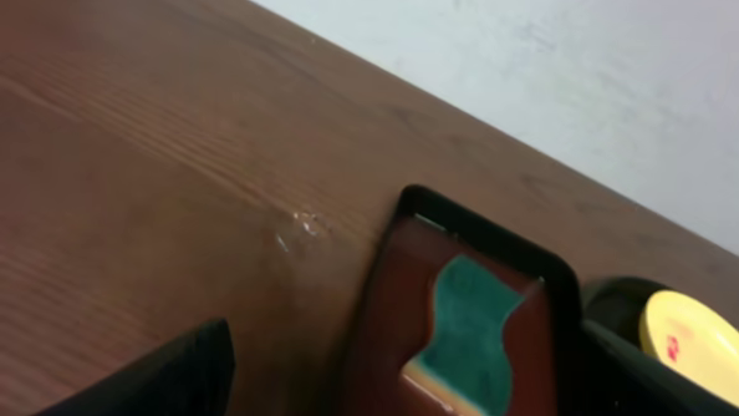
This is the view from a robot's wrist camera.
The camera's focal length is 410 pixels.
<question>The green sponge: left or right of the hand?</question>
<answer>right</answer>
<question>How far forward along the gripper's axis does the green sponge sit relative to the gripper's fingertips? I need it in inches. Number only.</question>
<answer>5.2</answer>
